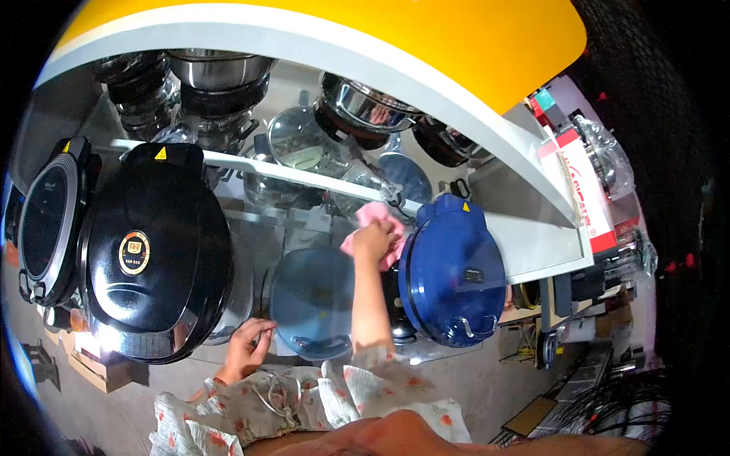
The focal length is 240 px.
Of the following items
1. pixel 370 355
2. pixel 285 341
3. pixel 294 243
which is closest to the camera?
pixel 370 355

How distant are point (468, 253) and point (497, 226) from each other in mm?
271

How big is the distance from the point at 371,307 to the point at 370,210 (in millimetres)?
243

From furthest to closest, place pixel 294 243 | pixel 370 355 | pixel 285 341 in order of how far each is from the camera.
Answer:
1. pixel 294 243
2. pixel 285 341
3. pixel 370 355

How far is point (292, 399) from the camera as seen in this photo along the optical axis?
0.786 feet

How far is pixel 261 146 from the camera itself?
686mm

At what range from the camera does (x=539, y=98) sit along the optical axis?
2.399m

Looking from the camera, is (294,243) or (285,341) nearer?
(285,341)

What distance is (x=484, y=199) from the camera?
827mm

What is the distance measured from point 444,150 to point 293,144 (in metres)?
0.552

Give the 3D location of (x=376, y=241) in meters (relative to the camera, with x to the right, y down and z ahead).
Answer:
(0.030, 0.007, 0.476)

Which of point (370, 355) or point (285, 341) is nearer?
point (370, 355)

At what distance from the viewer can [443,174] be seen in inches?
48.49

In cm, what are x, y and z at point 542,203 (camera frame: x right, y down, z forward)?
(54.9, -10.6, 55.1)

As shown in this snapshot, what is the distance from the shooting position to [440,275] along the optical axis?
0.502m

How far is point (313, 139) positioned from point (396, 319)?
98.4 cm

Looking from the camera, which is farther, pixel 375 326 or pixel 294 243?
pixel 294 243

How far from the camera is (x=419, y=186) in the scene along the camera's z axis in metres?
1.032

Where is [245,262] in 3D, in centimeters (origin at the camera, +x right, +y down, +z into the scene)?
(-36.8, 7.7, 67.8)

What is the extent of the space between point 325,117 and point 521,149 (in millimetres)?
482

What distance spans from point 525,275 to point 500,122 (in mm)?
576

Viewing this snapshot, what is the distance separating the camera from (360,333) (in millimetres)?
406

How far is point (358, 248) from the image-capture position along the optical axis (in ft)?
1.535
